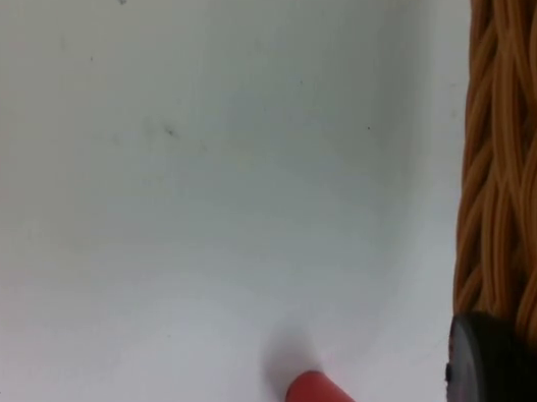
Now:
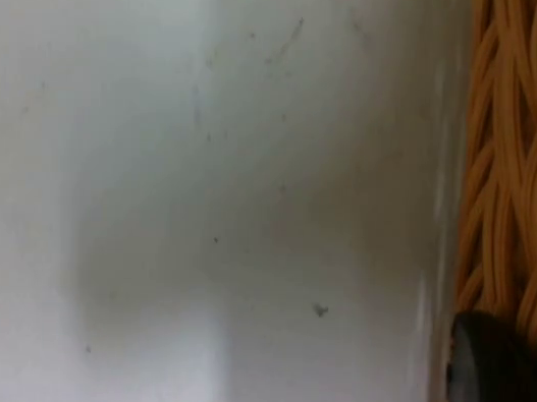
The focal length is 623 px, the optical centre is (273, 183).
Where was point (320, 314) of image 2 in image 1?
[121, 1]
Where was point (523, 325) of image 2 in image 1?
on the gripper
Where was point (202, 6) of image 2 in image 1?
out of view
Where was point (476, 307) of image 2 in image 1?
on the gripper
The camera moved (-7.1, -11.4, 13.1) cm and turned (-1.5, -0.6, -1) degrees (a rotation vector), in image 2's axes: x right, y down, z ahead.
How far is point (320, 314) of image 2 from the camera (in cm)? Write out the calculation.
Same point in image 1: (121, 1)
Lens distortion: small
With the camera's turn undone = (121, 1) rotated by (1.5, 0.6, 1) degrees = (130, -19)
Parallax in y = -19 - 314 = -333 px
Pixels from centre = -19 - 183 = -202 px
Depth = (focal length × move down - pixels from centre × move ahead) / parallax = (623 × (-11.4) - (-202) × 13.1) / (-333) = (-7102.2 - (-2646.2)) / (-333) = -4456 / (-333) = 13.4 cm
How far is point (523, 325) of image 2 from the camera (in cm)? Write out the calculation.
Same point in image 1: it moves with the camera, so can't triangulate
Depth ≈ 11.0 cm
